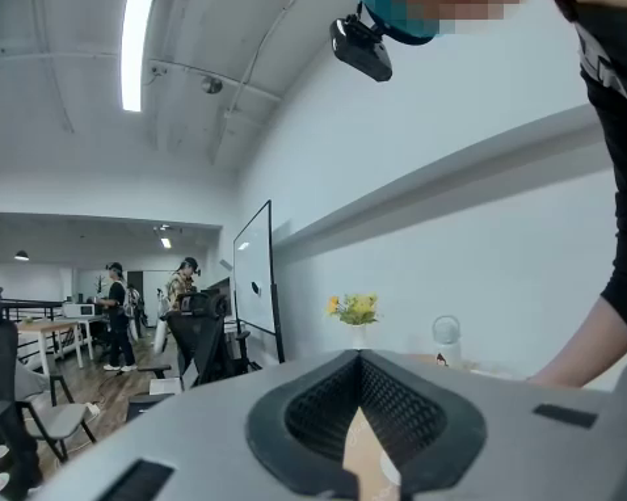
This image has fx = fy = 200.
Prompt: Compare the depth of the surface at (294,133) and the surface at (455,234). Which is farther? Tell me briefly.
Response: Looks like the surface at (294,133).

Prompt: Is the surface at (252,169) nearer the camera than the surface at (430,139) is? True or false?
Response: False.

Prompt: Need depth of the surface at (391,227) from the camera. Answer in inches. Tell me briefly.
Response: Estimated at 35.0 inches.

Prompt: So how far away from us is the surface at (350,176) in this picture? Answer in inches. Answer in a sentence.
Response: The camera is 36.0 inches from the surface at (350,176).

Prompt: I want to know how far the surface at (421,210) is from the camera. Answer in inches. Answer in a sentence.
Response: Its depth is about 29.8 inches.

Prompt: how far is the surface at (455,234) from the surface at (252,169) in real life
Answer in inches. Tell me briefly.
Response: Best guess: 92.8 inches.

